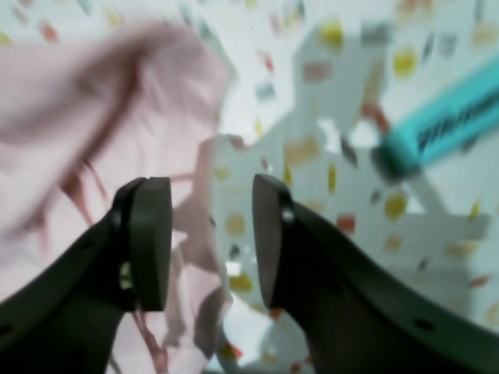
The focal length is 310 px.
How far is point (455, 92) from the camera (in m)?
0.137
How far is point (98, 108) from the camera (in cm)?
16.3
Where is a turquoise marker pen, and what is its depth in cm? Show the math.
Position in the image: (465, 109)
Opposite edges: (468, 78), (497, 124)
Size in pixels = √((497 - 468)² + (124 - 78)²) = 54 px
Real size ≈ 2.4 cm
Distance from the camera = focal length · real size / size in pixels = 310 · 2.4 / 54 = 13.8 cm
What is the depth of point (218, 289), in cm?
17.2
